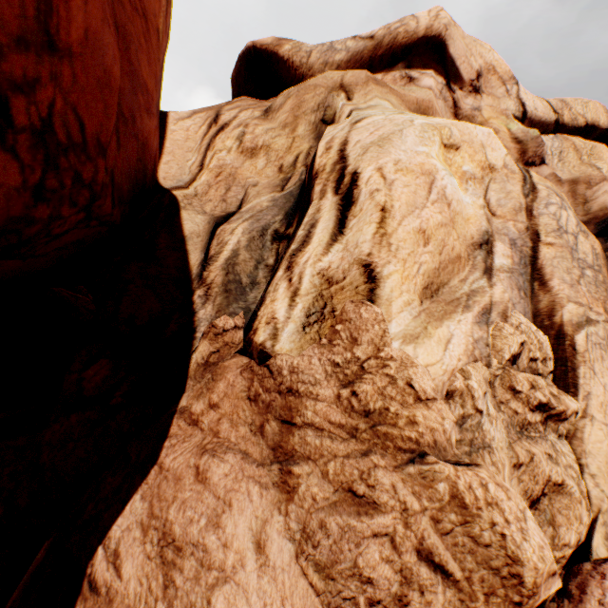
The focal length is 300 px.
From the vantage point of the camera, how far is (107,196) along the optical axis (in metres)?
4.36

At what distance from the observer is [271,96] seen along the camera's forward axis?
401 inches

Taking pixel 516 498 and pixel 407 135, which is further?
pixel 407 135

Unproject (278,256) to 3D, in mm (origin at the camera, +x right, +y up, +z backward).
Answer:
(-448, 853, -5406)

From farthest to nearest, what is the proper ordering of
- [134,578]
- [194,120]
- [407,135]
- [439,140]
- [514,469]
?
[194,120] → [439,140] → [407,135] → [514,469] → [134,578]

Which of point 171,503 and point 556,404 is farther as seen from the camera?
point 556,404

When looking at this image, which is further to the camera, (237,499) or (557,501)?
(557,501)

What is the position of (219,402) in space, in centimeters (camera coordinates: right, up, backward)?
(-101, -118, -365)

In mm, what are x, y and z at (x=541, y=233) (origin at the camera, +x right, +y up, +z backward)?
(4078, 1218, -5230)

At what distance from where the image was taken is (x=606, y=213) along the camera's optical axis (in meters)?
9.20

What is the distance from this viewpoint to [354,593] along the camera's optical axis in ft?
8.06

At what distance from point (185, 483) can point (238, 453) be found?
55 centimetres

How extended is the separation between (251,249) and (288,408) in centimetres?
295

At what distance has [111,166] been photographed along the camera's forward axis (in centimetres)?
437

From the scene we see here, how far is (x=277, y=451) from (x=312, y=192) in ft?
11.5

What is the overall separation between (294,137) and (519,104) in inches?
348

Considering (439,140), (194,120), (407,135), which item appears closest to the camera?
(407,135)

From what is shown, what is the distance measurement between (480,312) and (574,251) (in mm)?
2645

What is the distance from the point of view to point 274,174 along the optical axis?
21.7ft

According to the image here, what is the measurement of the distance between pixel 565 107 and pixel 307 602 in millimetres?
17074

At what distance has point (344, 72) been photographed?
737 centimetres

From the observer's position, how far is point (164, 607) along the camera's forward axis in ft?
7.96

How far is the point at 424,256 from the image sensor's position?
4086 mm
